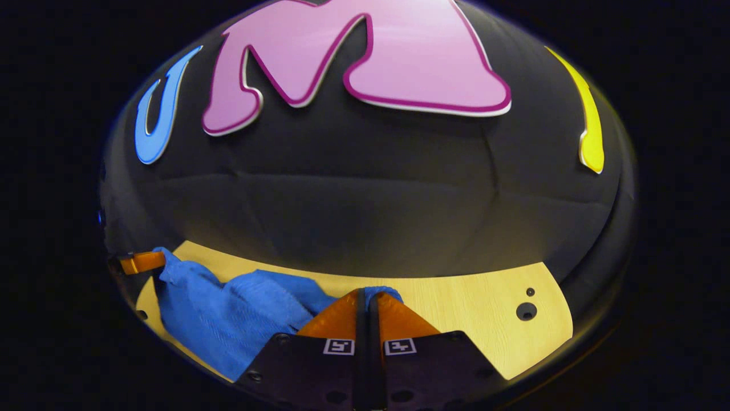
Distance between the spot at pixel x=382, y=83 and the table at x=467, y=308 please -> ~407 mm.
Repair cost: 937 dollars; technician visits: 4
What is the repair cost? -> 937 dollars
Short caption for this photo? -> Robot gripper with blue cloth
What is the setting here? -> A light wooden surface in front of a dark backdrop with colorful letters.
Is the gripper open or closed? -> The gripper looks closed, with its jaws close together.
